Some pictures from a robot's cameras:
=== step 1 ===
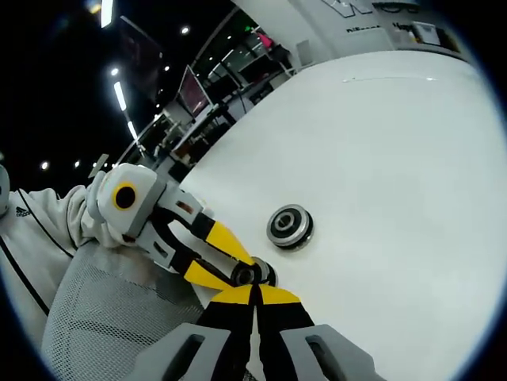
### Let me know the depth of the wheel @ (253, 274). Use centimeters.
13.0 centimeters

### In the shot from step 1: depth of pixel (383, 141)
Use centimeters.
15.1 centimeters

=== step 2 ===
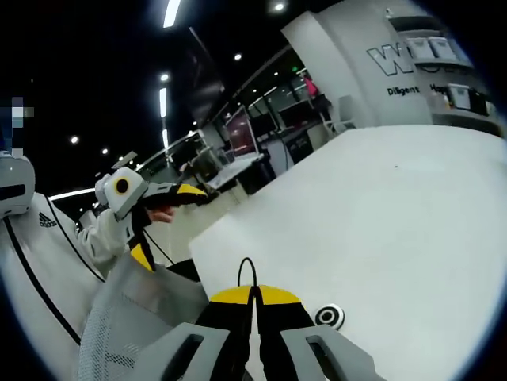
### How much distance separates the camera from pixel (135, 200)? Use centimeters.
23.0 centimeters

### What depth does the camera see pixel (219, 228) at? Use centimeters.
56.5 centimeters

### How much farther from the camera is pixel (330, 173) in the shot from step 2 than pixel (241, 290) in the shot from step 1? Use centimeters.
44.5 centimeters

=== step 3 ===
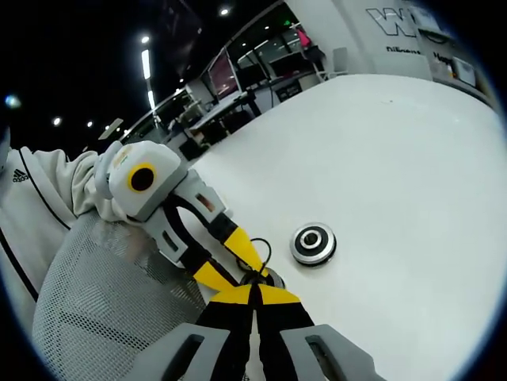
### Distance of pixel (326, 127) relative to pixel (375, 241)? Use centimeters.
27.3 centimeters

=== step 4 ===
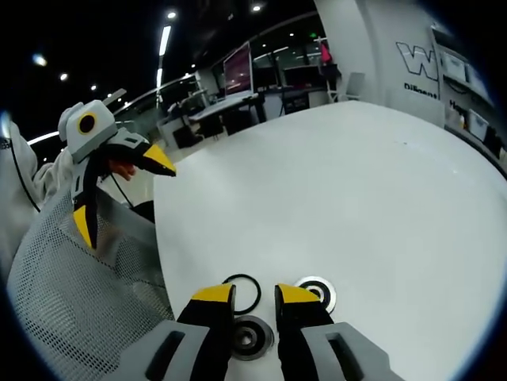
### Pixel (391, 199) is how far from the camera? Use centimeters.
18.6 centimeters

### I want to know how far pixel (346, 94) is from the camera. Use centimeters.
167.8 centimeters

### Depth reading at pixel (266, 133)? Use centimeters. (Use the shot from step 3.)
43.3 centimeters

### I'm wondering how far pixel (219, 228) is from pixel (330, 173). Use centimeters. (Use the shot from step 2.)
42.8 centimeters

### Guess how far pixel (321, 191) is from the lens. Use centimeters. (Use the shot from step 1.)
17.0 centimeters

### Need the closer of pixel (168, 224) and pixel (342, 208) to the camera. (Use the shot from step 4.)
pixel (342, 208)

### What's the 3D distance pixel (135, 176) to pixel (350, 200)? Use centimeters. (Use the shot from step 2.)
45.2 centimeters

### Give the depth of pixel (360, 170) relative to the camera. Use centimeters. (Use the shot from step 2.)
45.1 centimeters

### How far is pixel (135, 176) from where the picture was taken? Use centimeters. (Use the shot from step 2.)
22.5 centimeters

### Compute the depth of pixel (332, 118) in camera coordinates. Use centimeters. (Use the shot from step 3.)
33.5 centimeters

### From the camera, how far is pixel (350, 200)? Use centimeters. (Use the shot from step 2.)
36.2 centimeters

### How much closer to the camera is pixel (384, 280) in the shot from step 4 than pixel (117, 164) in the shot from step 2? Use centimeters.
316.3 centimeters

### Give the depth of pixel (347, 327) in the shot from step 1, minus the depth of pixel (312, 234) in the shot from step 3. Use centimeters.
-6.8 centimeters

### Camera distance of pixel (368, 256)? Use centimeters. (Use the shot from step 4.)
14.3 centimeters

